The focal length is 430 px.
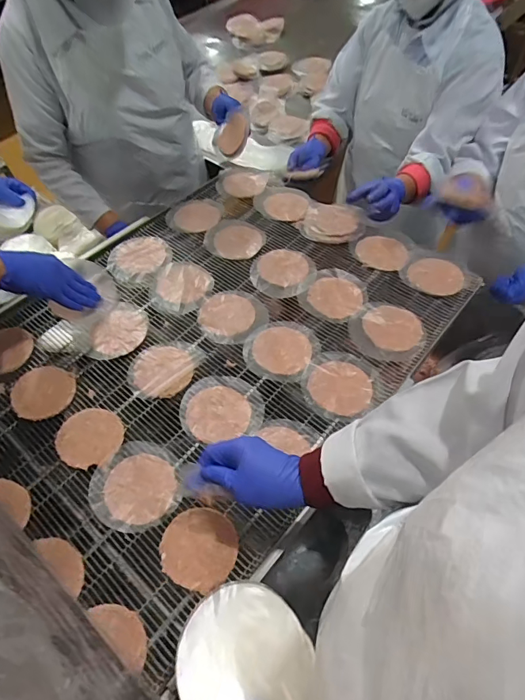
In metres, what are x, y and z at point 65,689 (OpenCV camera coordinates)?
(-0.138, 0.237, 0.304)

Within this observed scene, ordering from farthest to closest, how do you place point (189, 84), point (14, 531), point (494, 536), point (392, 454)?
point (189, 84)
point (14, 531)
point (392, 454)
point (494, 536)

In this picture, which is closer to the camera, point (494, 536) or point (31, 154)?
point (494, 536)

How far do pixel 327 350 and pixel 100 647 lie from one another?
48.0 centimetres

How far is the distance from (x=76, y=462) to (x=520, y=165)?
959 mm

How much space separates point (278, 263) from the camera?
82.4cm

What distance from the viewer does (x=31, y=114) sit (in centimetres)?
100.6

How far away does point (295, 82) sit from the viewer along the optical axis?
1664mm

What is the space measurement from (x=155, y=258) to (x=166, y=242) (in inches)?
2.09

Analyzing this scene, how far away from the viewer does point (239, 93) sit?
1605 mm

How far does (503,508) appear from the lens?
6.83 inches

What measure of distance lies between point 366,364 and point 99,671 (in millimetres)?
507

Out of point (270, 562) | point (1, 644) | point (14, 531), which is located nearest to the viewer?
point (1, 644)

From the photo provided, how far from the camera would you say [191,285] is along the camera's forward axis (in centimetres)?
79.2

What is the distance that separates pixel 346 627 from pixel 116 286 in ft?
2.176

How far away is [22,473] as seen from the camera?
0.603 m

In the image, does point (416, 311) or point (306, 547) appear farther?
point (306, 547)

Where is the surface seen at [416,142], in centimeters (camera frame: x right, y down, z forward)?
(35.8, -48.3, 101.1)

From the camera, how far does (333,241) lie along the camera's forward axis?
0.851 meters

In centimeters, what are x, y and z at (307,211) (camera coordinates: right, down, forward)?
(9.2, -28.5, 89.4)

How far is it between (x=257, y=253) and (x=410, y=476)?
0.557 meters

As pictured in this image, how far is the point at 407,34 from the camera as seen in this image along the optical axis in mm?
1005

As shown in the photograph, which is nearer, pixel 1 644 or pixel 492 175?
pixel 1 644
